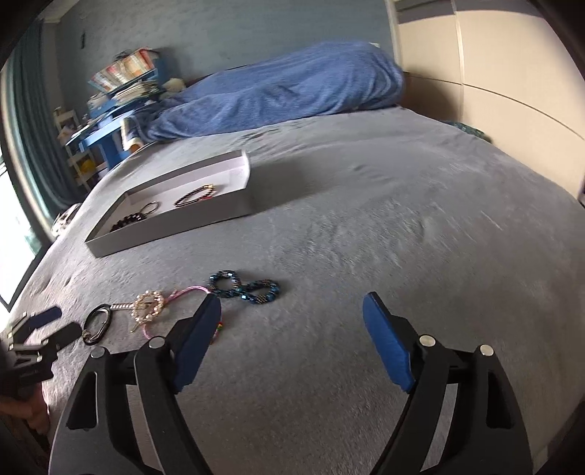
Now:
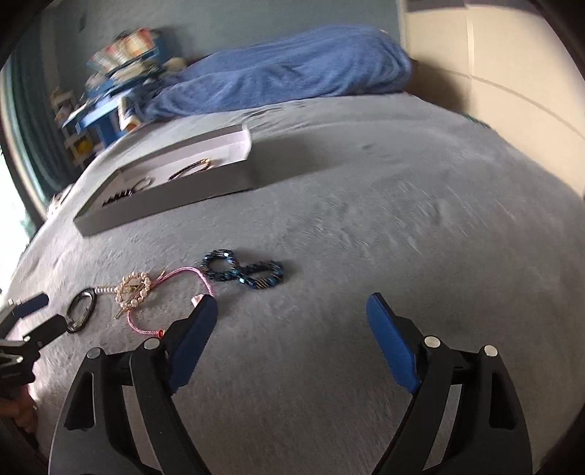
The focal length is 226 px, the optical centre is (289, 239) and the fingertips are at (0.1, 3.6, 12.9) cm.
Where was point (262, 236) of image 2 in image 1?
[261, 258]
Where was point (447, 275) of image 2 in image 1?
[427, 288]
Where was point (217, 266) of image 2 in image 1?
[222, 285]
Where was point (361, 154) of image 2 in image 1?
[353, 176]
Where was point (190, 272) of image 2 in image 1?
[198, 290]
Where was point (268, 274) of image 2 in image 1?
[266, 291]
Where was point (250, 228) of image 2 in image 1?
[250, 251]
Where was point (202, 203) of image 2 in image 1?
[206, 228]
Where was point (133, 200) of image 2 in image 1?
[142, 224]
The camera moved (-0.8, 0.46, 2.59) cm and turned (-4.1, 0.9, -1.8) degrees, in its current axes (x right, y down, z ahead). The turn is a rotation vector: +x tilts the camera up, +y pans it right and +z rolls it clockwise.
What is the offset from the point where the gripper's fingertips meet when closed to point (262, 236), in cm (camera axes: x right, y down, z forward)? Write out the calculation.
Same point in image 1: (261, 258)
Lens distortion: small
Corrected for the turn = (261, 258) rotated by (4.1, -0.9, 1.8) degrees = (257, 241)
Disparity in x = 257 - 262 = -5 px, too small to triangulate
Depth by eye: about 19.6 cm
Right of the camera = (x - centre x) * depth / focal length = (262 - 289) * 19.6 / 226 = -2.3 cm
Down from the camera = (y - centre y) * depth / focal length = (236 - 239) * 19.6 / 226 = -0.3 cm
From the fingertips = (right, down, depth) - fingertips = (-2.3, -0.3, 19.6) - (0.1, 3.6, 12.9) = (-2.4, -3.9, 6.7) cm
Would the fingertips close on that exact spot? no
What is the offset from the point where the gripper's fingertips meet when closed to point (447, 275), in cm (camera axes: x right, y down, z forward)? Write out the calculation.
Same point in image 1: (427, 288)
Lens distortion: too large to triangulate
Depth by eye: about 13.7 cm
Right of the camera: about 11.8 cm
Down from the camera: about 2.6 cm
From the fingertips = (right, down, depth) - fingertips = (11.8, 2.6, 13.7) - (0.1, 3.6, 12.9) = (11.7, -1.0, 0.8) cm
Would the fingertips close on that exact spot? no
